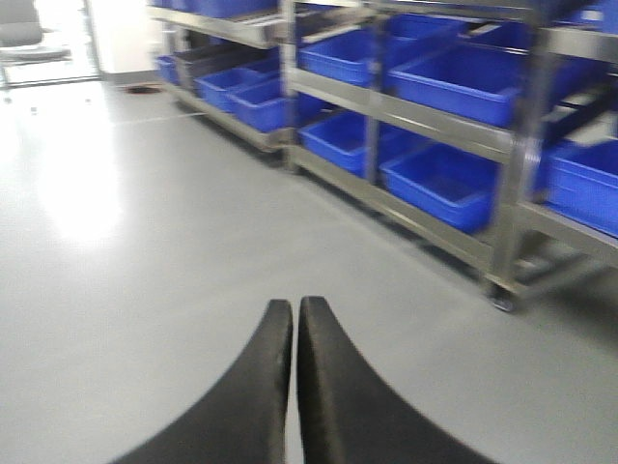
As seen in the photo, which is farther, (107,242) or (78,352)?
(107,242)

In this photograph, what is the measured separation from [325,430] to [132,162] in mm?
2898

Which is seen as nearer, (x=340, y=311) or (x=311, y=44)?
(x=340, y=311)

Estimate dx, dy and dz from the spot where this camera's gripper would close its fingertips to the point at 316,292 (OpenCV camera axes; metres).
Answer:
(0.063, 0.251, 1.540)

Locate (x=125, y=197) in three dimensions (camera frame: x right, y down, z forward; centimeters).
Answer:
(-85.5, -6.8, 237.5)

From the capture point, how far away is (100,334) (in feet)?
4.91

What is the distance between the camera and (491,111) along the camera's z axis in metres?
1.44

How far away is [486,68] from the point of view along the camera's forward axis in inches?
68.53

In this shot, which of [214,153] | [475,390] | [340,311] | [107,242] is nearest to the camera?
[475,390]

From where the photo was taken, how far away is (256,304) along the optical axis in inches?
63.46

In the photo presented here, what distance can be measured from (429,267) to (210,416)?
1804 millimetres

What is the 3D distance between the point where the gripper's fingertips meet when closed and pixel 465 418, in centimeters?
125.6

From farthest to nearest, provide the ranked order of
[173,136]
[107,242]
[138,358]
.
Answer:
[173,136], [107,242], [138,358]

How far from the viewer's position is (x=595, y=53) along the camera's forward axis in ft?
3.71

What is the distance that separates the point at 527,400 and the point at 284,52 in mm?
1817

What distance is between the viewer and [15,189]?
8.085 ft

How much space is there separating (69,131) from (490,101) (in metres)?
2.86

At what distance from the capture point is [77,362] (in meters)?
1.40

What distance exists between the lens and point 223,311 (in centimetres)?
157.8

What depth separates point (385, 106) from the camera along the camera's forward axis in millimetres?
1844

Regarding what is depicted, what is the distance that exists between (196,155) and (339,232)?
123.6 cm

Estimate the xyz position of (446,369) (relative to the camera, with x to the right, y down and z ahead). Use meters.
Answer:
(0.414, 0.442, 1.344)

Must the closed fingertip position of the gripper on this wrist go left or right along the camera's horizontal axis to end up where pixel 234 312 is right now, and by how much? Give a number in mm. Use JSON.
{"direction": "left", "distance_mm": 210}

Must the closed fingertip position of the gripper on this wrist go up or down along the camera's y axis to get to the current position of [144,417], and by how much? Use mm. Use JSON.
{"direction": "down", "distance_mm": 490}

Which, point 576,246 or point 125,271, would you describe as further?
point 125,271

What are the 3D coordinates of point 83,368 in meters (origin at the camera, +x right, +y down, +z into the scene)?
(-0.609, 0.447, 1.370)

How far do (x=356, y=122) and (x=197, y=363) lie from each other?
1.47 metres
